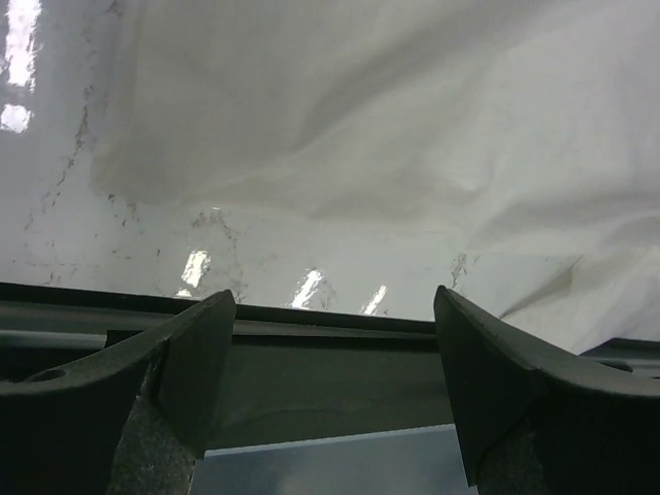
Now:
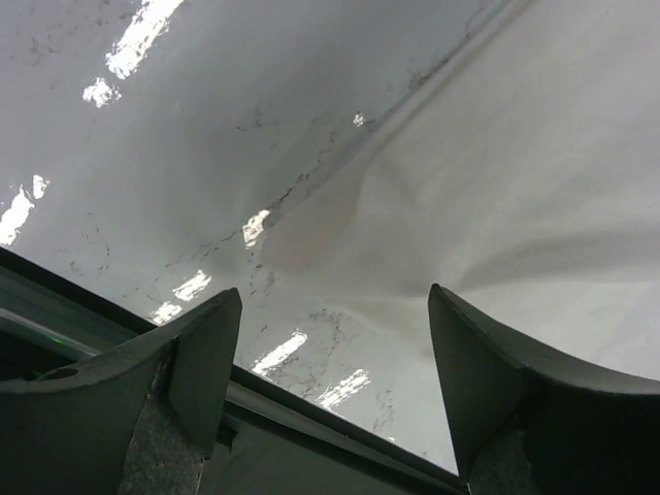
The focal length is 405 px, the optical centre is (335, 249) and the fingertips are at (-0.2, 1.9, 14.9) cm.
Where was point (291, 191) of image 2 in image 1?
[86, 109]
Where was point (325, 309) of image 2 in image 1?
[202, 213]
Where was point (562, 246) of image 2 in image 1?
[388, 60]
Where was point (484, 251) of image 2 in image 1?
[311, 95]
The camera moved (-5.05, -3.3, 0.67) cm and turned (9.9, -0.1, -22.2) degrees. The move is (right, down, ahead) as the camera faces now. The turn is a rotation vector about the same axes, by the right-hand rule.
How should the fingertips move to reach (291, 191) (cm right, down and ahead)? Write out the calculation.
In image 1: (86, 109)
Lens distortion: small
Corrected for the turn = (86, 109) rotated by (-9.9, 0.1, 22.2) degrees = (156, 105)
Shift in x = 156 - 291 = -135 px
Pixels from centre = 156 - 335 = -179 px
Depth = (focal length * move right - pixels from centre * move ahead) / shift = (405 * (-5.05) - (-179) * 0.67) / (-135) = (-2045.25 - (-119.93)) / (-135) = -1925.32 / (-135) = 14.3 cm
Right of the camera = (x - centre x) * depth / focal length = (291 - 335) * 14.3 / 405 = -1.6 cm
Down from the camera = (y - centre y) * depth / focal length = (191 - 249) * 14.3 / 405 = -2.0 cm
Offset = (right, down, depth) - fingertips = (-1.6, -2.0, 14.3) - (-0.2, 1.9, 14.9) = (-1.4, -3.9, -0.6) cm
If I closed now, would that point be between the fingertips? no
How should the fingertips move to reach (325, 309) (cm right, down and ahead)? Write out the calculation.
In image 1: (202, 213)
Lens distortion: small
Corrected for the turn = (202, 213) rotated by (-9.9, 0.1, 22.2) degrees = (214, 234)
Shift in x = 214 - 325 = -111 px
Pixels from centre = 214 - 335 = -121 px
Depth = (focal length * move right - pixels from centre * move ahead) / shift = (405 * (-5.05) - (-121) * 0.67) / (-111) = (-2045.25 - (-81.07)) / (-111) = -1964.18 / (-111) = 17.7 cm
Right of the camera = (x - centre x) * depth / focal length = (325 - 335) * 17.7 / 405 = -0.4 cm
Down from the camera = (y - centre y) * depth / focal length = (309 - 249) * 17.7 / 405 = 2.6 cm
Offset = (right, down, depth) - fingertips = (-0.4, 2.6, 17.7) - (-0.2, 1.9, 14.9) = (-0.2, 0.7, 2.8) cm
If I closed now, would that point be between the fingertips? no
